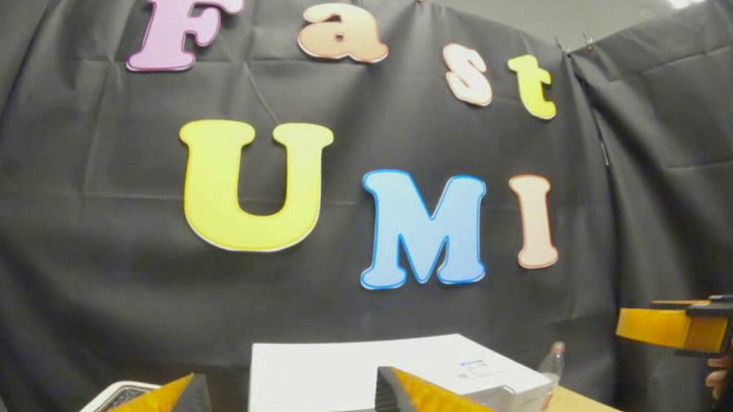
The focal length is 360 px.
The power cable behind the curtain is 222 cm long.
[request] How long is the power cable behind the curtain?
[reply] The power cable behind the curtain is 222 cm long.
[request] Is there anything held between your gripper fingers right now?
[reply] No, I can't see anything held between my gripper fingers.
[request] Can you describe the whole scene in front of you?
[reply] Large colorful cut-out letters are fixed to a black fabric backdrop. Below them is a white box-like object with a clear bottle near its right end. Orange-yellow gripper fingers show along the bottom edge, and another orange-yellow tool with part of a hand is at the right.
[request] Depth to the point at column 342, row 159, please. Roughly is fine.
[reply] 88 cm
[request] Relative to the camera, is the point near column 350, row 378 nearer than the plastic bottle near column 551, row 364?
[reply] Yes
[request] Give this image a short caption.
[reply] Colorful letters on a black curtain
